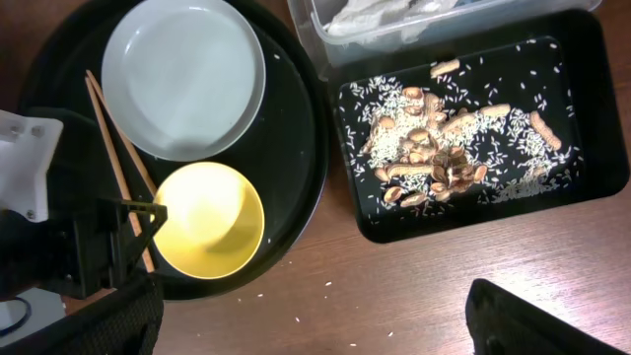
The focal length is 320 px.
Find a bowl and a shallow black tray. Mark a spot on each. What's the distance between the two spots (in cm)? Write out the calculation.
Bowl: at (209, 237), depth: about 36.9 cm
Shallow black tray: at (566, 30), depth: about 33.6 cm
Offset in the image plane: about 44.9 cm
Depth offset = 36.9 - 33.6 = 3.3 cm
Straight-line distance = sqrt(offset in the image plane^2 + depth offset^2) = sqrt(44.9^2 + 3.3^2) = 45.0 cm
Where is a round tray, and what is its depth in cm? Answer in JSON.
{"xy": [279, 154], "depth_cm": 36.6}
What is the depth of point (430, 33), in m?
0.340
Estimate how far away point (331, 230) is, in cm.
36.8
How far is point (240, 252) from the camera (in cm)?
35.3
